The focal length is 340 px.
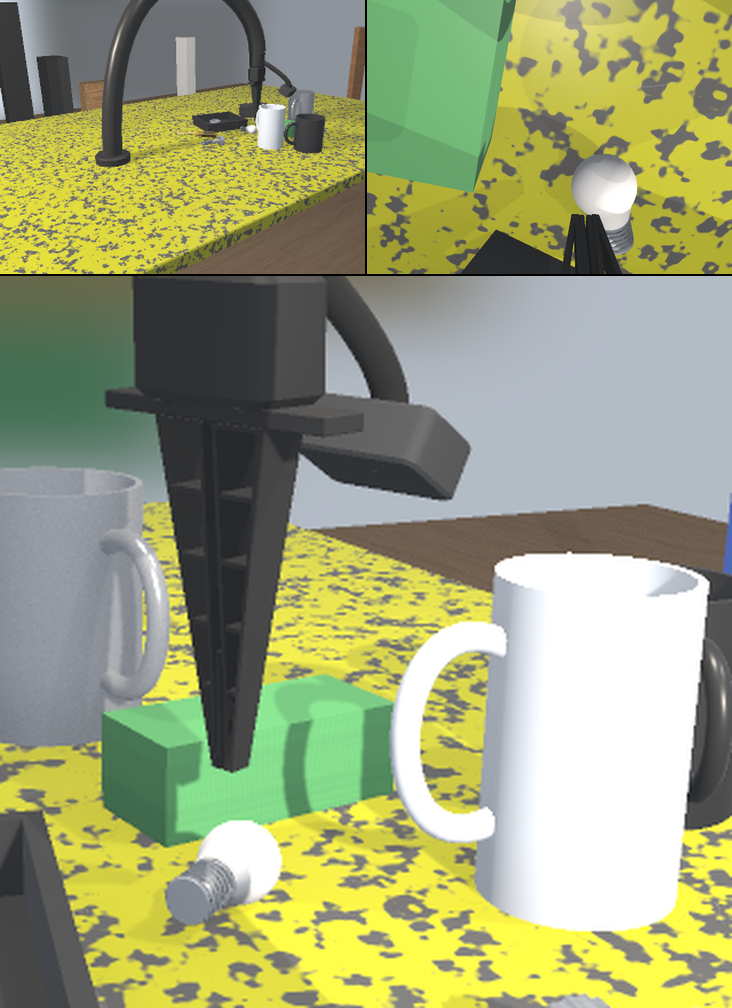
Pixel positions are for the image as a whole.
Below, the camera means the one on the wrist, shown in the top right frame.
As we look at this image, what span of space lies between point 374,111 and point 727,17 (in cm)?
12.7

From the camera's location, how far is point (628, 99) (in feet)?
0.463

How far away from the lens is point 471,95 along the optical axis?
10.0 cm

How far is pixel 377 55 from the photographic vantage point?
95mm

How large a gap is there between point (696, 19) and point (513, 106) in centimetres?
7.9

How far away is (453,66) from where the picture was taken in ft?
0.316

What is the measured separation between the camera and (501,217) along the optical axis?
0.174 m

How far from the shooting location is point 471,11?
0.089 metres

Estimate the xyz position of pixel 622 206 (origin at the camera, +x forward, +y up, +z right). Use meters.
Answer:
(0.135, -0.028, 0.030)

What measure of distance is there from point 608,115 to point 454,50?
74mm

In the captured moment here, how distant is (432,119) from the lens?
0.104m

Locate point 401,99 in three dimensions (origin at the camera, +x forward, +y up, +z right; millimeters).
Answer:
(101, 11, -45)

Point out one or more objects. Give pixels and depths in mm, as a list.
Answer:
- block (413, 70): 97 mm
- bulb (607, 196): 132 mm

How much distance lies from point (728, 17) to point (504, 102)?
9.2cm

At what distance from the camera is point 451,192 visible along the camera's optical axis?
0.548ft
